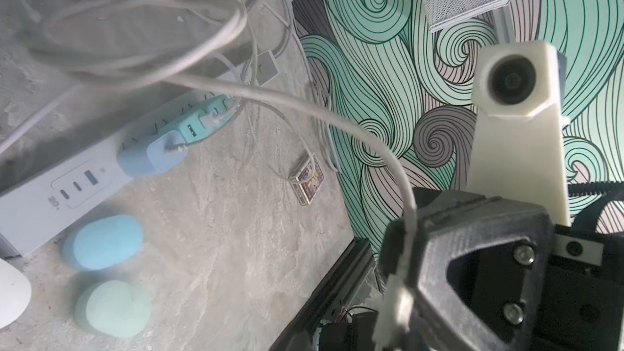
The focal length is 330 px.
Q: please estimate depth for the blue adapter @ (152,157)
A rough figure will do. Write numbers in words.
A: Thirty centimetres.
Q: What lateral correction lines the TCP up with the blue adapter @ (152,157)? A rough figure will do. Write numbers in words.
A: Left nineteen centimetres.
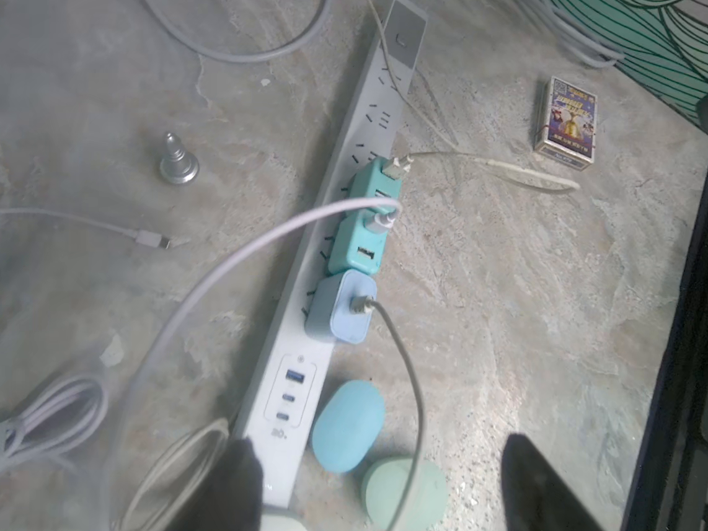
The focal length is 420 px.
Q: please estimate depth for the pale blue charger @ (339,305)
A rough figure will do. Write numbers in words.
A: Twenty-seven centimetres.
